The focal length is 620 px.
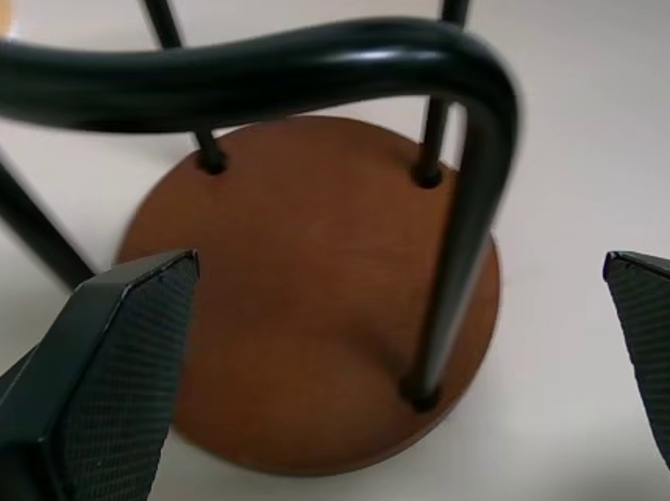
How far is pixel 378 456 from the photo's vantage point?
14.5 cm

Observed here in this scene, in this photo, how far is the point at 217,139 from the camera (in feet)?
0.63

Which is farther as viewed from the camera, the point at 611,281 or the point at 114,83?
the point at 611,281

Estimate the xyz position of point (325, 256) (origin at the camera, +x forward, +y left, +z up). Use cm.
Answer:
(17.0, 0.3, -0.2)

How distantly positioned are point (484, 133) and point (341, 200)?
0.12 metres

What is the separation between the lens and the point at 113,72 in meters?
0.05

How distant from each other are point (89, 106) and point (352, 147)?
14.3cm

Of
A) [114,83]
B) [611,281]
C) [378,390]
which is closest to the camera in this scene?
[114,83]

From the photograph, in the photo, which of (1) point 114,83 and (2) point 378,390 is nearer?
(1) point 114,83

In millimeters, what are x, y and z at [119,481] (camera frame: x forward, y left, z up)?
(71, 25, -27)

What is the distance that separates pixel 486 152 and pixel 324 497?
0.11 meters

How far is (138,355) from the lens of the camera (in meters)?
0.08

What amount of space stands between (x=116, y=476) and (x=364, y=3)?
204mm

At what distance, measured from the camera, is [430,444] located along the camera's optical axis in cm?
15.2

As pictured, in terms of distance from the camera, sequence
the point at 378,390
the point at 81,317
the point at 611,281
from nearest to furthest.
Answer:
the point at 81,317, the point at 611,281, the point at 378,390

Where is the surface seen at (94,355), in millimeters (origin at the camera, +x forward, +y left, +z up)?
(65, 25, -11)

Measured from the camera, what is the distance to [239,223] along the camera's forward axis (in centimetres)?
17.6

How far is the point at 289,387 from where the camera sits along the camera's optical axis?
153mm

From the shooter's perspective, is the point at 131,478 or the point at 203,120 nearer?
the point at 203,120

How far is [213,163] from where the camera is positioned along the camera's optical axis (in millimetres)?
182

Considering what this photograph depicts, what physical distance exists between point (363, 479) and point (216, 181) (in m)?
0.09

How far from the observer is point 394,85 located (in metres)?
0.05
